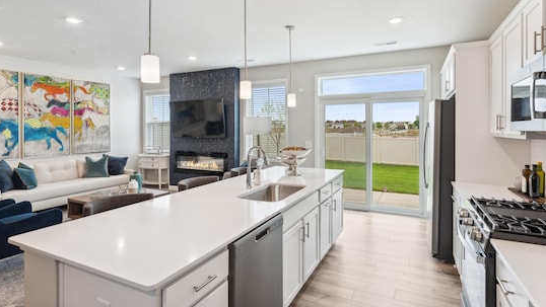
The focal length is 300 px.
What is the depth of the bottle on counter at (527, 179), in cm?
249.2
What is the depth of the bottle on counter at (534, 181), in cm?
237.7
